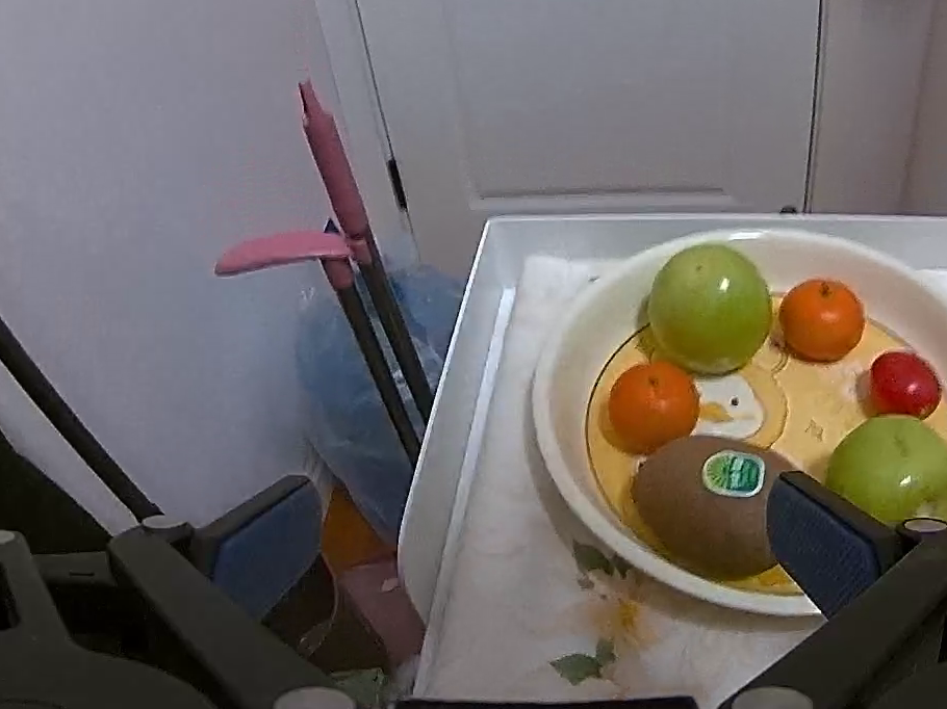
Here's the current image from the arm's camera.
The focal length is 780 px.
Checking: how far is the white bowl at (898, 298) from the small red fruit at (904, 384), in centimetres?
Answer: about 6.0cm
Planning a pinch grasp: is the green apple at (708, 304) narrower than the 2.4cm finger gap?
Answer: no
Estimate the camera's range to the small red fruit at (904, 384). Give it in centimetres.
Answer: about 29.9cm
